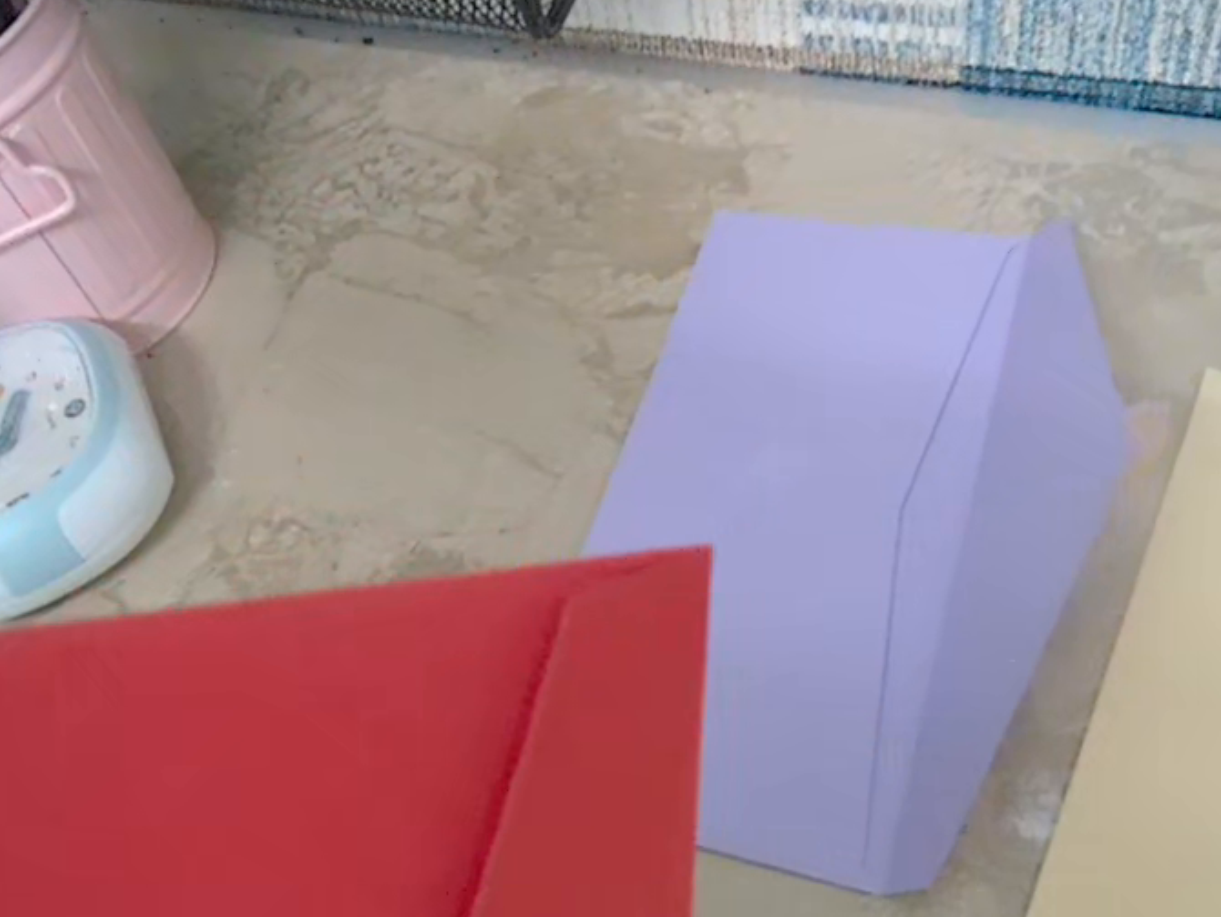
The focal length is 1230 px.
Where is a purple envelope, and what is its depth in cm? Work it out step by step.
Position in the image: (873, 434)
Opposite edges: (629, 433), (1062, 607)
Apparent size = √((1062 − 629)² + (607 − 433)²) = 467 px
Actual size ≈ 14.4 cm
Depth = focal length × actual size / apparent size = 1230 × 14.4 / 467 = 37.9 cm
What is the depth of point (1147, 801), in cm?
31.1
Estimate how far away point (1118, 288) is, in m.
0.397
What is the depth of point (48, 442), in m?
0.407
